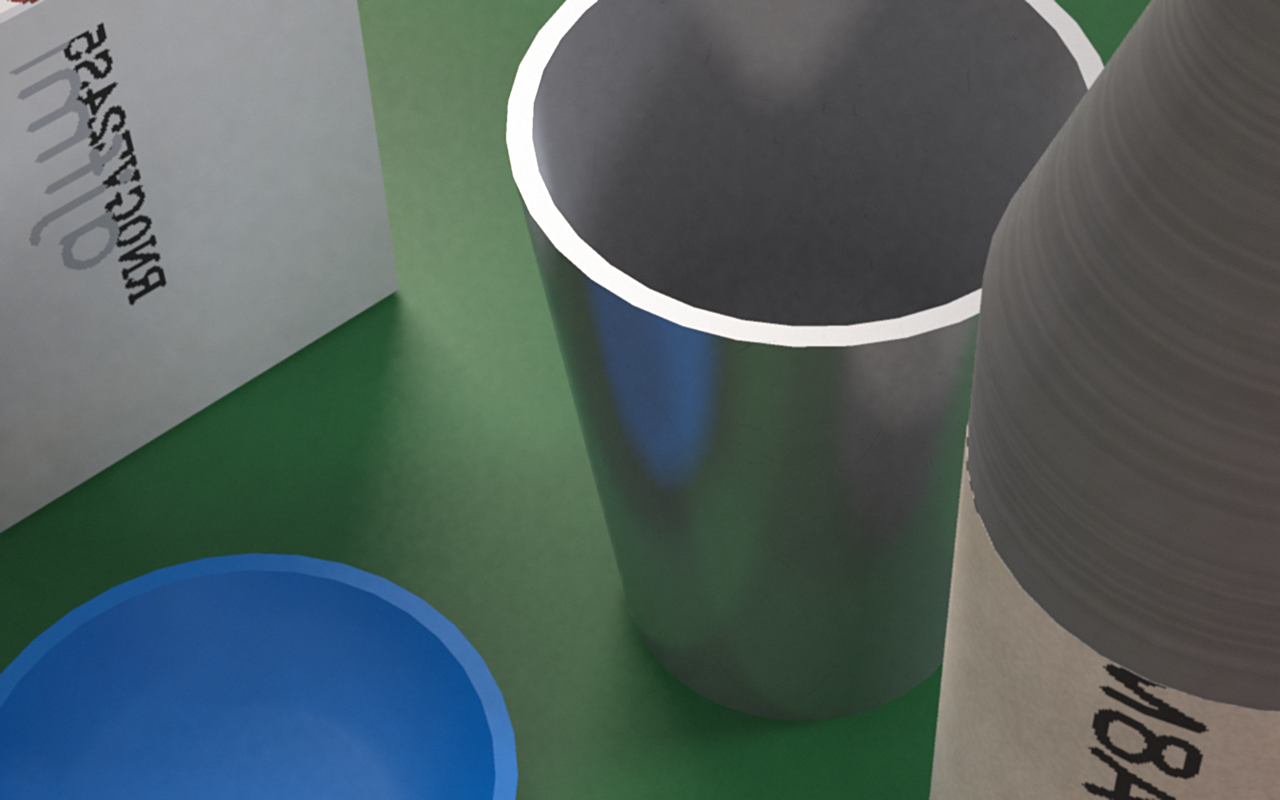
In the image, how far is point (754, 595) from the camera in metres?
0.36

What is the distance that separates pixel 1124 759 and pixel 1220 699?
0.02m

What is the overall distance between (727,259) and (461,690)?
0.07 metres

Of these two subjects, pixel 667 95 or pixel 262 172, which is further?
pixel 262 172

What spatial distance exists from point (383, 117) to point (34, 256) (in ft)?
0.33

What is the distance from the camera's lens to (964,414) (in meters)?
0.33

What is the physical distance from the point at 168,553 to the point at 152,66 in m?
0.08

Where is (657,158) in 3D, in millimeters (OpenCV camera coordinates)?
(2, -33, 373)

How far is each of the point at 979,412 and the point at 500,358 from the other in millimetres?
182

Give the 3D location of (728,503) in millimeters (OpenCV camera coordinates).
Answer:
(11, 13, 343)

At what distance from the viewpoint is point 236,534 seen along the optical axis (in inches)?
16.32

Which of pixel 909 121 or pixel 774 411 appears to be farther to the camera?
pixel 909 121

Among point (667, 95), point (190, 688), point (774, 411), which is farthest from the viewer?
point (190, 688)

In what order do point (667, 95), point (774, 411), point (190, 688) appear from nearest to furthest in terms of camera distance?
1. point (774, 411)
2. point (667, 95)
3. point (190, 688)

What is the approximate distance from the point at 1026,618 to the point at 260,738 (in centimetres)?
15.4

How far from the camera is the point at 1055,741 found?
27.4 cm

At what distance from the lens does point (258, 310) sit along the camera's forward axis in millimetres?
424

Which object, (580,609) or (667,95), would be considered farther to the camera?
(580,609)

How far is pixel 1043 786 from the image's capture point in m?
0.28

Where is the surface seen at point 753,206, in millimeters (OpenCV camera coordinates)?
(16, -28, 386)

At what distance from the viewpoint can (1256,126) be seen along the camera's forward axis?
0.22 metres

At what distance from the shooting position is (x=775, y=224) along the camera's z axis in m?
0.39

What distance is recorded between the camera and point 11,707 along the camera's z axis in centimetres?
37.9
